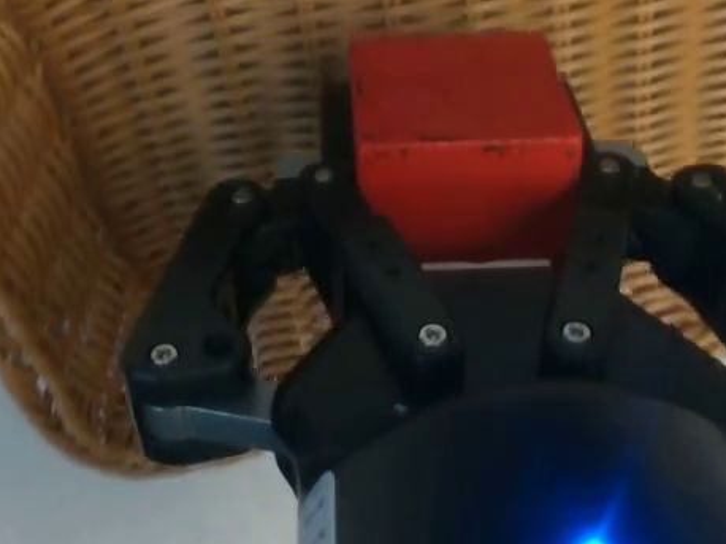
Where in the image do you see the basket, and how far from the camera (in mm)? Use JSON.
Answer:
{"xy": [61, 97], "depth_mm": 286}

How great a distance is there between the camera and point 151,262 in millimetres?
324

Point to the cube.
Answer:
(462, 138)

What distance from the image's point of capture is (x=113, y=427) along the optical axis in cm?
30.5

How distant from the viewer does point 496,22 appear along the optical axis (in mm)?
292

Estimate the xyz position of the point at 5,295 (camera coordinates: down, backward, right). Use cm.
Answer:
(0.7, -26.3, -9.8)

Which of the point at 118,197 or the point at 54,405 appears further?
the point at 118,197

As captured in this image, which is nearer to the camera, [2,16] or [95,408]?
[2,16]

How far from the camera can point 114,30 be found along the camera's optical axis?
27.8 cm

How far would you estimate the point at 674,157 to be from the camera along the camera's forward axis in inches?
12.96

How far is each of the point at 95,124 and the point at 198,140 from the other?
0.103ft

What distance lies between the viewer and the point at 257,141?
304 millimetres

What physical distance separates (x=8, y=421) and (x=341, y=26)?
0.209m

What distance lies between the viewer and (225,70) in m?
0.288

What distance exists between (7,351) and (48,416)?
0.026m

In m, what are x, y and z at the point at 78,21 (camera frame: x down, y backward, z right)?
(-0.071, -0.272, -0.081)

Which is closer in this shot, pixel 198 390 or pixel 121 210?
pixel 198 390

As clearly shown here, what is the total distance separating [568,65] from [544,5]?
2.2cm

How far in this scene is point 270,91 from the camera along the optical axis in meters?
0.294
